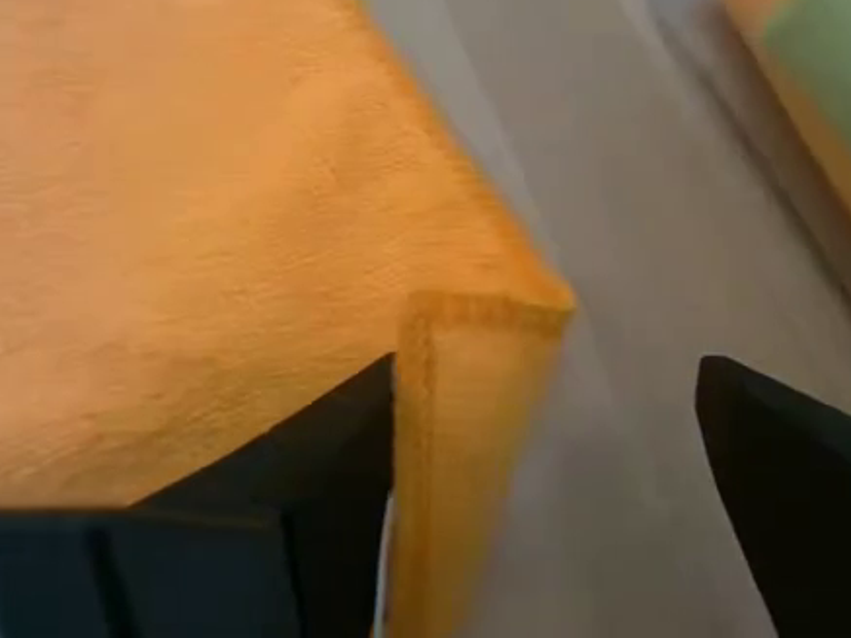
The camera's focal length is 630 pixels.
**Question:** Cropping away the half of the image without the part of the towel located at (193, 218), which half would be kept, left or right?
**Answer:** left

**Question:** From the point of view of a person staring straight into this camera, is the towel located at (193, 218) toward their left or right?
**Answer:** right

